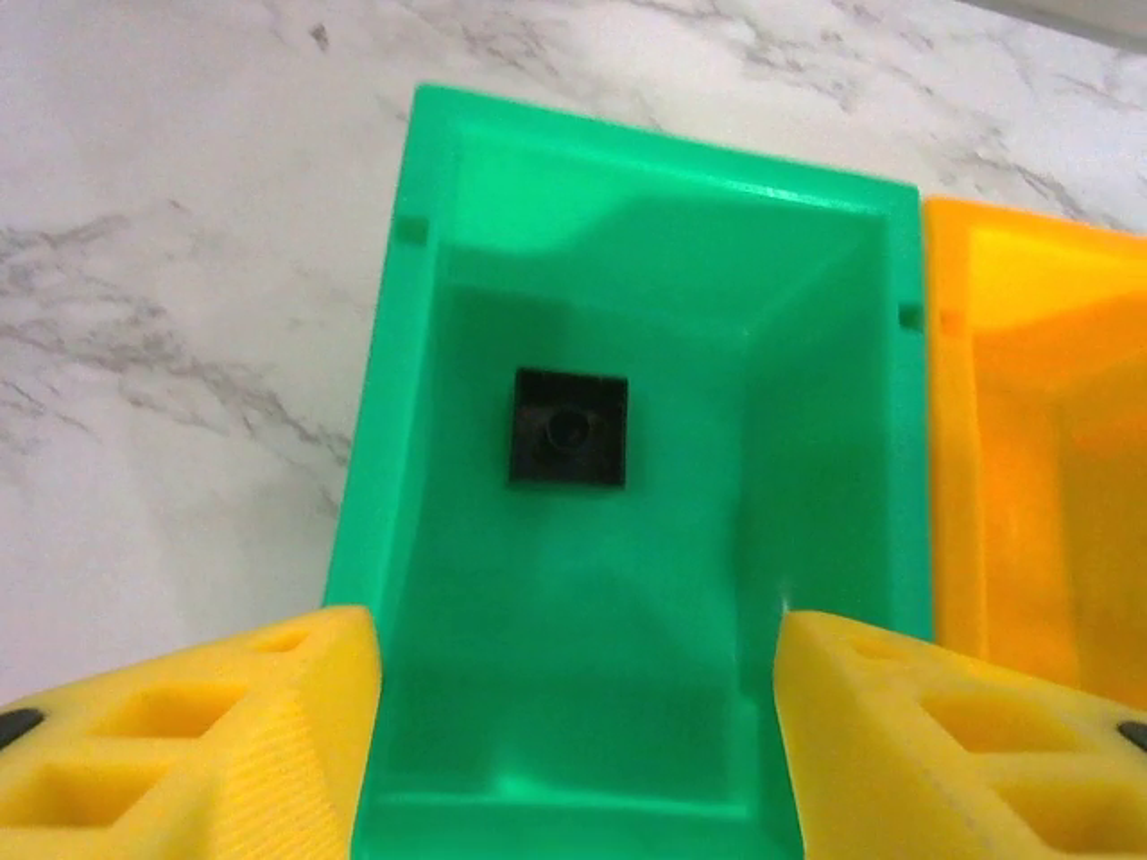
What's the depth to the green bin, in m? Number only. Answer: 0.206
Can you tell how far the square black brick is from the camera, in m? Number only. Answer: 0.193
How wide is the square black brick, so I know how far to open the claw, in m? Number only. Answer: 0.031
